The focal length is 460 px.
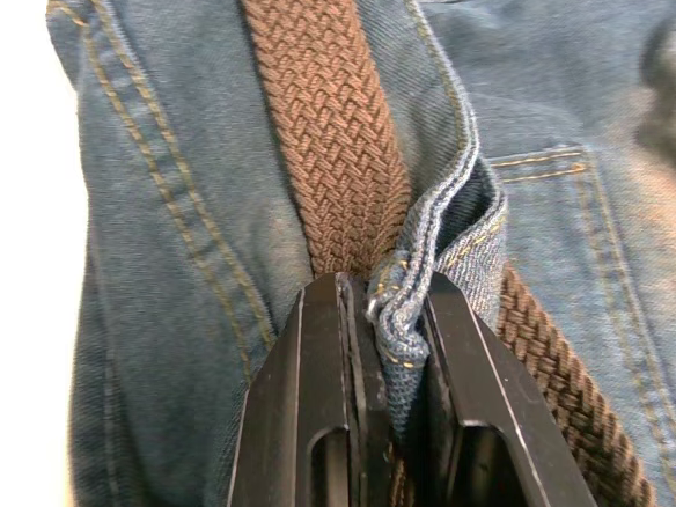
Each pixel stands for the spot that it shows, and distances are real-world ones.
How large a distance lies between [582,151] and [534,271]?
4.3 cm

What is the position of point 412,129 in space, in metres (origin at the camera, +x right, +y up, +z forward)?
(0.018, 0.031, 0.110)

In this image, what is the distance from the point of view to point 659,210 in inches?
5.49

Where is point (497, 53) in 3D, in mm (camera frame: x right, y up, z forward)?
(50, 63, 140)

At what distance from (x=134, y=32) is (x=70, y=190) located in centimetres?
4.5

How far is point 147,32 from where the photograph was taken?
0.12m

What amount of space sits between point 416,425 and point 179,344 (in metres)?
0.06

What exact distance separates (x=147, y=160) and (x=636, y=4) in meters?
0.17

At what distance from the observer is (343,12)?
0.12m

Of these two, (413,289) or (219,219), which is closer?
(413,289)

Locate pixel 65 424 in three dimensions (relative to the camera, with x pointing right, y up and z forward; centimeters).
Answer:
(-6.4, -4.0, 10.6)

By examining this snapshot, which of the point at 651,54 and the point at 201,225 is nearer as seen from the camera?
the point at 201,225

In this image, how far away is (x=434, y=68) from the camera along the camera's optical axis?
11.5 centimetres

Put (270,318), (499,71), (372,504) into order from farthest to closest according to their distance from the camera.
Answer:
1. (499,71)
2. (270,318)
3. (372,504)

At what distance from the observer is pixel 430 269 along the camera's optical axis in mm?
76

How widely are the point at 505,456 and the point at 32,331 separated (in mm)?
111

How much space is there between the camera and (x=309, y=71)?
4.43 inches

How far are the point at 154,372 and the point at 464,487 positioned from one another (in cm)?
7.4

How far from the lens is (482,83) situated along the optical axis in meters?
0.13

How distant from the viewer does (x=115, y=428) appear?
10.2 cm

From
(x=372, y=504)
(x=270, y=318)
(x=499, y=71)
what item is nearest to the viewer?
(x=372, y=504)

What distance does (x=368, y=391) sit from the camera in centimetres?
6.1

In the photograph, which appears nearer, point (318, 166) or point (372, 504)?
point (372, 504)
